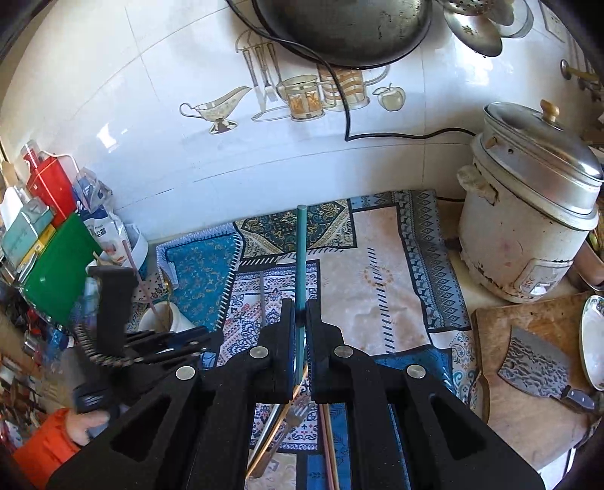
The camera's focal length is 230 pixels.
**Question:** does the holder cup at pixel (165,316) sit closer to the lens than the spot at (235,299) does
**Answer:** Yep.

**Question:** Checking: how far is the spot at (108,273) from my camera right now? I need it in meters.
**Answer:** Roughly 0.118 meters.

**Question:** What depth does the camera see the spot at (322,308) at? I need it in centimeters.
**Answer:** Roughly 36.5 centimeters.

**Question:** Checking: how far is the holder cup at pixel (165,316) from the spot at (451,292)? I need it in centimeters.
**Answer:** Roughly 47.4 centimeters.

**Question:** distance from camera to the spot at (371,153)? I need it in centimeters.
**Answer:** Roughly 36.4 centimeters.

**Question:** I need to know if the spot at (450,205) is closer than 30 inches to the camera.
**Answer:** Yep.

